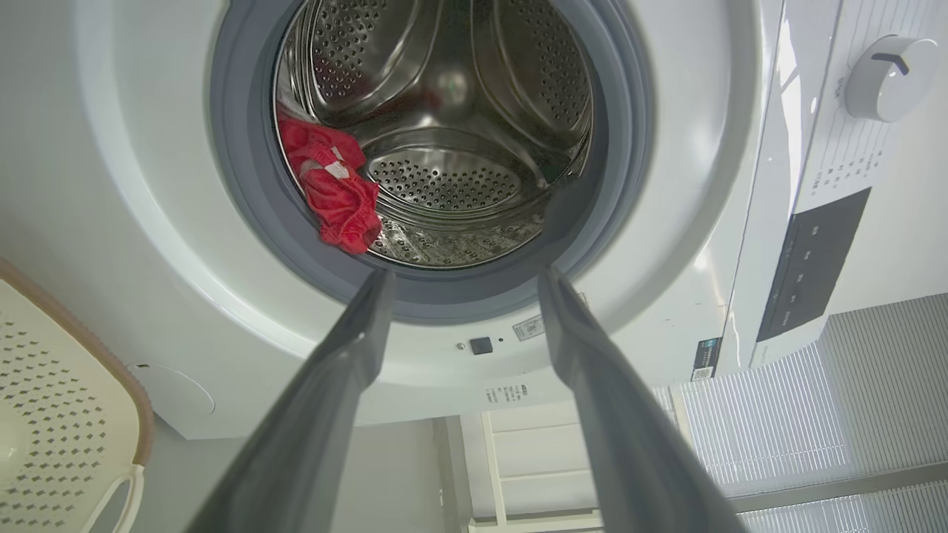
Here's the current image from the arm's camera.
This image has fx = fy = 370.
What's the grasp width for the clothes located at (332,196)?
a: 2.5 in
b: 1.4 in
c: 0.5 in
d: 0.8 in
a
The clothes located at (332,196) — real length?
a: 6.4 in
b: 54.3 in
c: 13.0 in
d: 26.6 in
a
